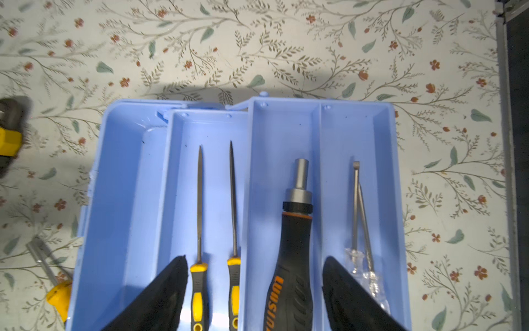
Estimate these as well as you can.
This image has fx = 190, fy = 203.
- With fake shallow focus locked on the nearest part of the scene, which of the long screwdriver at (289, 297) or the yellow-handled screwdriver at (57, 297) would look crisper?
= the long screwdriver
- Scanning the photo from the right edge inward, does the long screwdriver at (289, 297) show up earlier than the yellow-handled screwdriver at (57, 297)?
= yes
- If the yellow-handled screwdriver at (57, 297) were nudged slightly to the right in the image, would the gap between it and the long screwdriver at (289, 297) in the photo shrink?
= yes
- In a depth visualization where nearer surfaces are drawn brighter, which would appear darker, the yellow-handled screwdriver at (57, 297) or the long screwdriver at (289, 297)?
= the yellow-handled screwdriver
